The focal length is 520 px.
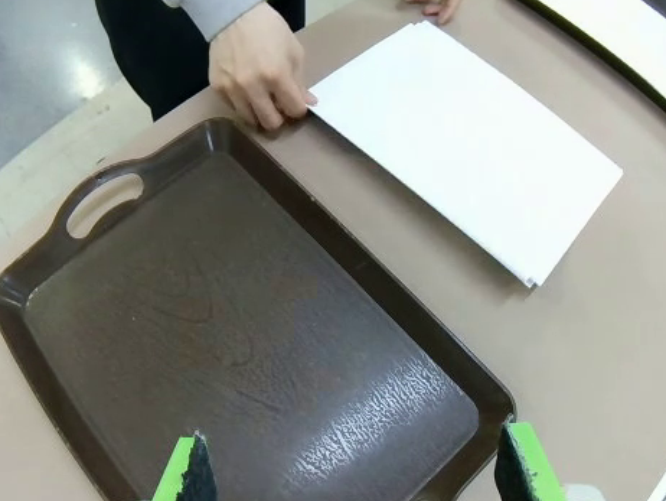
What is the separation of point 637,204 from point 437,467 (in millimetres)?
353

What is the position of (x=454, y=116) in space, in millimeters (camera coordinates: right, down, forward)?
(128, -143, 529)

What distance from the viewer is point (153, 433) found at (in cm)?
37.9

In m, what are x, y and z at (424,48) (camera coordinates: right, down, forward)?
(0.106, -0.236, 0.572)

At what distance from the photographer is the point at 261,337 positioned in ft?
1.368

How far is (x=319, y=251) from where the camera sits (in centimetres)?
45.1

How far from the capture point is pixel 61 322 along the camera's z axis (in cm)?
41.5

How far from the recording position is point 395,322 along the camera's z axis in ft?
1.398

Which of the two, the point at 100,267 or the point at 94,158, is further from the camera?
the point at 94,158

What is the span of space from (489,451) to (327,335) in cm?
15.9

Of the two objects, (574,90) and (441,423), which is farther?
(574,90)

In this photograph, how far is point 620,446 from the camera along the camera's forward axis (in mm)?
388

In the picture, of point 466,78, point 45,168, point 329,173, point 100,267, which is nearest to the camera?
point 100,267

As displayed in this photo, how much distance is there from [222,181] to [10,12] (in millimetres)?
2178

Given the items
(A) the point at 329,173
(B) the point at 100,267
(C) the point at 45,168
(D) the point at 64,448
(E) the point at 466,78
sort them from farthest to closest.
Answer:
(C) the point at 45,168 > (E) the point at 466,78 > (A) the point at 329,173 > (B) the point at 100,267 > (D) the point at 64,448

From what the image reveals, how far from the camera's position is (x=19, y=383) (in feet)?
1.296

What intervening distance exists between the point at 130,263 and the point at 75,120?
1.417 meters

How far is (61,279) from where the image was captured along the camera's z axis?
1.418 ft

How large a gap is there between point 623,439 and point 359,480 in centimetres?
23.9

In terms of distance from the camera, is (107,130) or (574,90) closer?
(574,90)

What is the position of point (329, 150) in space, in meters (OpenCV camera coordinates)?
(-0.004, -0.097, 0.502)

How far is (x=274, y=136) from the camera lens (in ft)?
1.667

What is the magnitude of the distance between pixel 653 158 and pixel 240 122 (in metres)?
0.471
